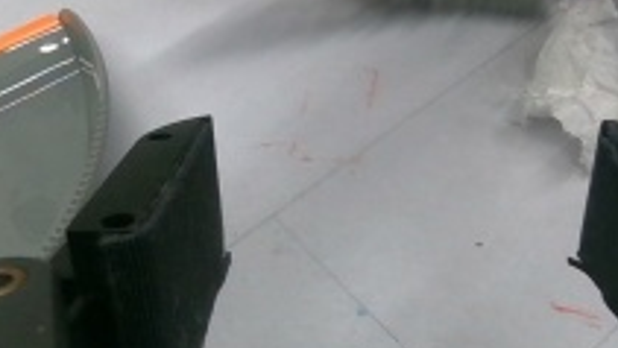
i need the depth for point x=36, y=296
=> about 7.5 cm
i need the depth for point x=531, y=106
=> about 20.0 cm
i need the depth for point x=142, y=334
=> about 8.2 cm
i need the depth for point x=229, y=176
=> about 20.7 cm
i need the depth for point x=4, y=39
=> about 25.6 cm
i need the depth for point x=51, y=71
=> about 24.3 cm
